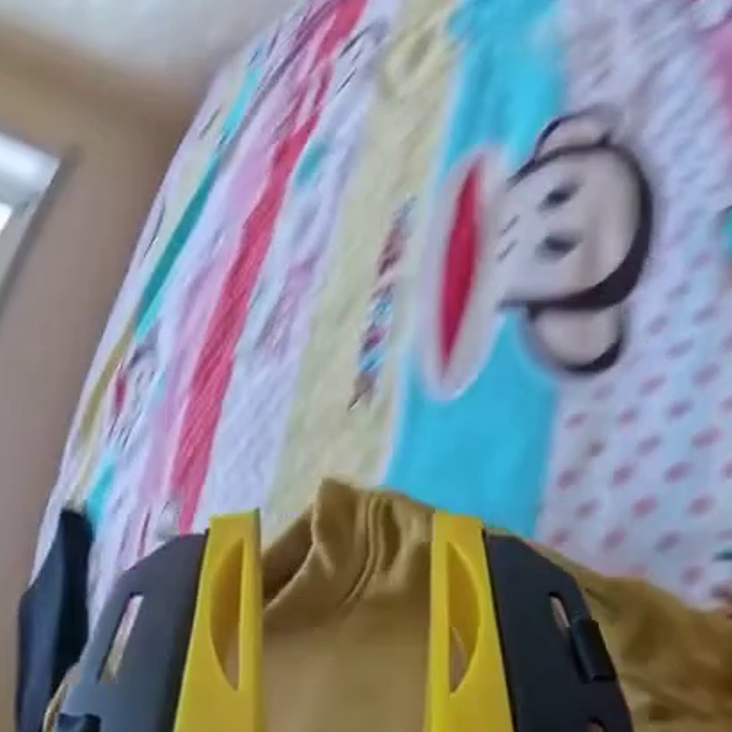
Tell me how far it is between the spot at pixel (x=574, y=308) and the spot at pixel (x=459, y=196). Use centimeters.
15.6 cm

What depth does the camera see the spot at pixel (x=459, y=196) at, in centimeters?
39.3 cm

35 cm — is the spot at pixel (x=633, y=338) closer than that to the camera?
yes

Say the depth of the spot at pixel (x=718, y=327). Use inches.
8.6 in

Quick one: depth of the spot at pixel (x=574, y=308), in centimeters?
28.0 cm

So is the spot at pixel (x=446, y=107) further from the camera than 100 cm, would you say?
no

